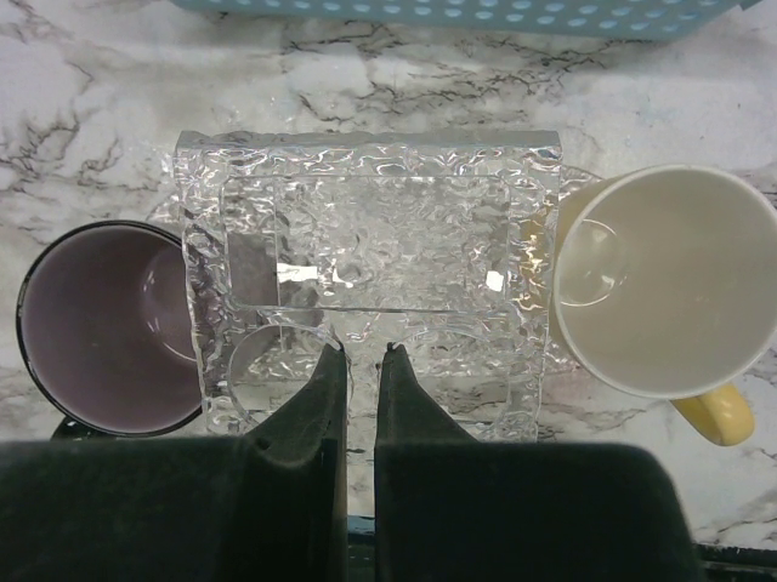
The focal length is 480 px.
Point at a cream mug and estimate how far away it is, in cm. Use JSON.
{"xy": [664, 309], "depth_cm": 21.3}
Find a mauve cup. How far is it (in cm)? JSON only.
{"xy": [103, 326], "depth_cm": 22.8}
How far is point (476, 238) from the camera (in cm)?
12.9
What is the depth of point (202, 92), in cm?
26.1
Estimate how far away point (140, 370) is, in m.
0.236
